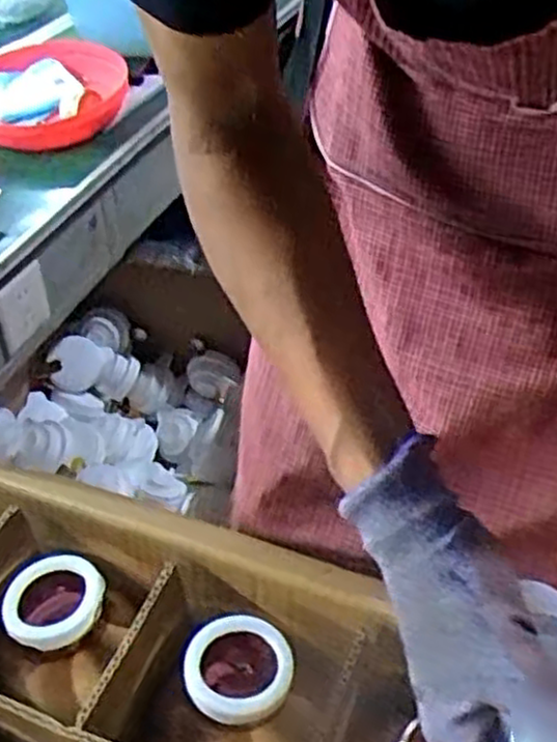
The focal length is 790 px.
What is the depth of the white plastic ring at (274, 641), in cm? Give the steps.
Edges: (238, 614), (238, 726)
True size: about 6.1 cm
Apparent size = 726 - 614 = 112 px
Distance = focal length * true size / apparent size = 790 * 6.1 / 112 = 43.0 cm
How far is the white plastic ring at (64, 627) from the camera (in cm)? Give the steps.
Edges: (1, 603), (103, 603)
True size: about 5.9 cm
Apparent size = 103 - 1 = 102 px
Distance = focal length * true size / apparent size = 790 * 5.9 / 102 = 45.7 cm
